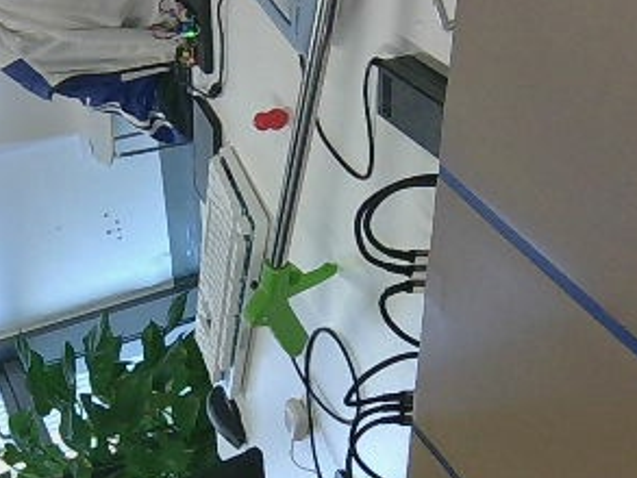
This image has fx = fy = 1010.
Comparing point (320, 18) with point (596, 116), the object at greater depth is point (320, 18).
The depth of point (407, 105) is 788 mm.
As for point (518, 107) and point (222, 287), the farther away is point (222, 287).
Point (555, 398) is at a depth of 622 mm.
Seen from the camera, point (451, 157) lies at a depth of 658 mm.
The vector from point (222, 287) to point (596, 116) has a length of 892 mm.
